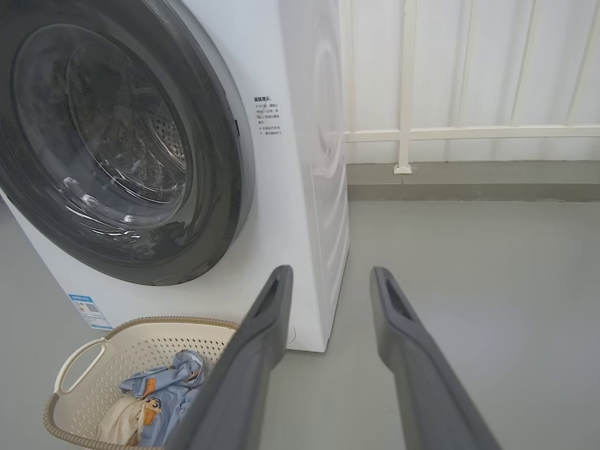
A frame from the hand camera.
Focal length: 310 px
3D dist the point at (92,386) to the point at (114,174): 35.7 cm
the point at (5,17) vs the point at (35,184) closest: the point at (5,17)
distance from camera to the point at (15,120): 47.1 cm
